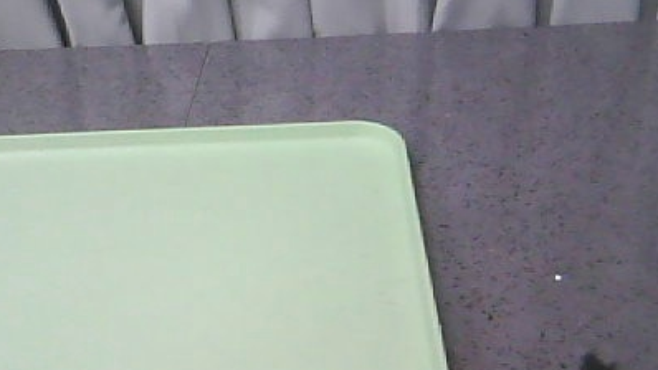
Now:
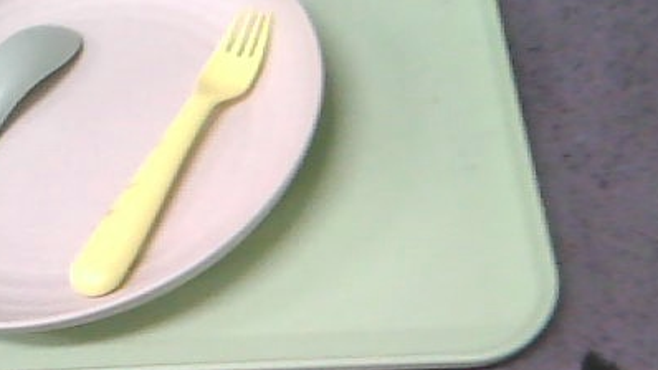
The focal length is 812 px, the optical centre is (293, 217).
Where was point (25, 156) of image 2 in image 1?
[26, 282]
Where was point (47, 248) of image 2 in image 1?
[35, 348]
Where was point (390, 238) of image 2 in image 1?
[320, 348]
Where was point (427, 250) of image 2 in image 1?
[348, 357]
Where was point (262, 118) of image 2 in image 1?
[223, 262]
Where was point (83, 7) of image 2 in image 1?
[88, 181]
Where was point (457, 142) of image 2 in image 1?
[377, 283]
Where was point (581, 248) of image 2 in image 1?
[471, 360]
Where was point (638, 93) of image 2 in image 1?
[520, 257]
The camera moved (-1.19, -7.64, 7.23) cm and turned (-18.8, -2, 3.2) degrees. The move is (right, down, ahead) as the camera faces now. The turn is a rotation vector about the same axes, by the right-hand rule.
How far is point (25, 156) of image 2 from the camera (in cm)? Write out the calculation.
Match in image 1: (26, 282)
Lens distortion: small
Without the rotation = (26, 282) rotated by (18.8, 2, -3.2) degrees = (48, 27)
Shift in y = 27 − 156 = -129 px
Pixels from centre = 27 − 217 = -190 px
Depth = (focal length × move down − pixels from centre × move ahead) ÷ shift = (812 × (-7.64) − (-190) × 7.23) ÷ (-129) = (-6203.68 − (-1373.7)) ÷ (-129) = -4829.98 ÷ (-129) = 37.4 cm
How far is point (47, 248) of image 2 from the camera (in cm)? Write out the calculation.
Match in image 1: (35, 348)
Lens distortion: small
Without the rotation = (35, 348) rotated by (18.8, 2, -3.2) degrees = (67, 93)
Shift in y = 93 − 248 = -155 px
Pixels from centre = 93 − 217 = -124 px
Depth = (focal length × move down − pixels from centre × move ahead) ÷ shift = (812 × (-7.64) − (-124) × 7.23) ÷ (-155) = (-6203.68 − (-896.52)) ÷ (-155) = -5307.16 ÷ (-155) = 34.2 cm
